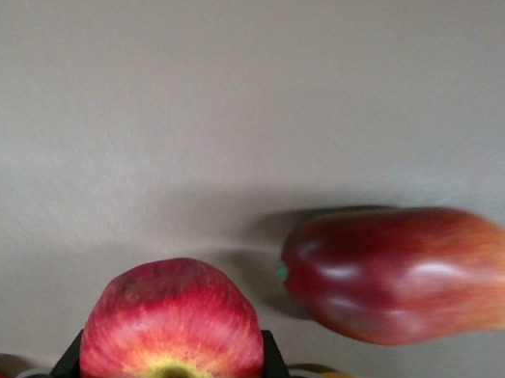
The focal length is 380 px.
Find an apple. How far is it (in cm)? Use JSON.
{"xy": [171, 346], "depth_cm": 12.3}
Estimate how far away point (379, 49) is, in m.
0.204
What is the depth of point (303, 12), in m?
0.205
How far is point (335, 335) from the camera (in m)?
0.214
